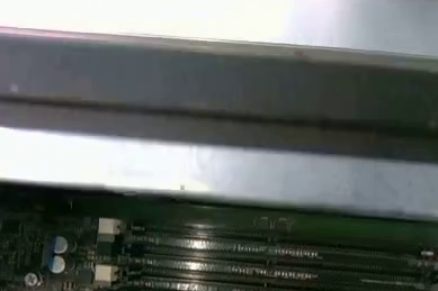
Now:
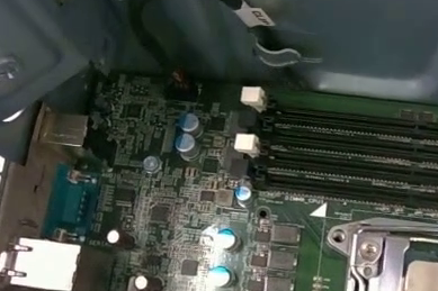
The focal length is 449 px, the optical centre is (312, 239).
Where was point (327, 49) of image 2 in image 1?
hidden
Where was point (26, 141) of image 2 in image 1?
out of view
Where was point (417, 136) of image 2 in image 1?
[272, 245]
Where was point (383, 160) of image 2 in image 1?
[241, 269]
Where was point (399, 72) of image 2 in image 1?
hidden
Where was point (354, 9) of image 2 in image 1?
hidden
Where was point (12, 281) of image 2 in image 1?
out of view
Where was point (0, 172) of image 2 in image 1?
out of view
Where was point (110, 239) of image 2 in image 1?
out of view
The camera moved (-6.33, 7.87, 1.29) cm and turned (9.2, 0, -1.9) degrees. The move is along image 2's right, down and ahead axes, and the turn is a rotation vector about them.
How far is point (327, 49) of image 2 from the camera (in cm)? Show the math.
Same point in image 1: hidden, so can't triangulate
Estimated depth ≈ 17.3 cm
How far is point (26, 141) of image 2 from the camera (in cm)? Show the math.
Same point in image 1: out of view, so can't triangulate
Estimated depth ≈ 15.8 cm
